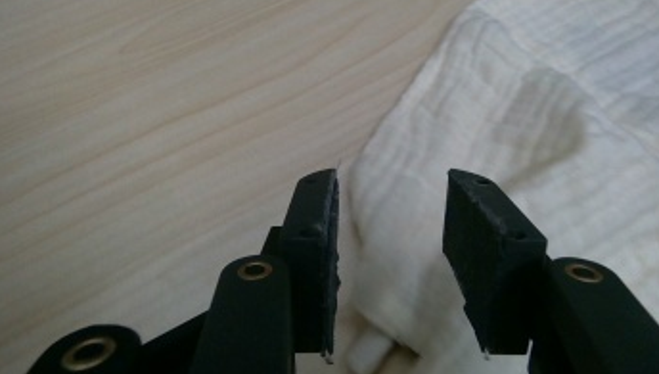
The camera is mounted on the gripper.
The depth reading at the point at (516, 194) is 157 millimetres.
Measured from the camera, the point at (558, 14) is 203 millimetres away.
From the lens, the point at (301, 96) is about 184 millimetres away.
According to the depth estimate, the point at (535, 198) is 157 millimetres from the camera.
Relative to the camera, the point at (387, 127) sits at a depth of 175 millimetres.
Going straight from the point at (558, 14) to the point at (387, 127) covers 116 millimetres.
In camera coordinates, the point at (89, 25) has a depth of 207 millimetres.
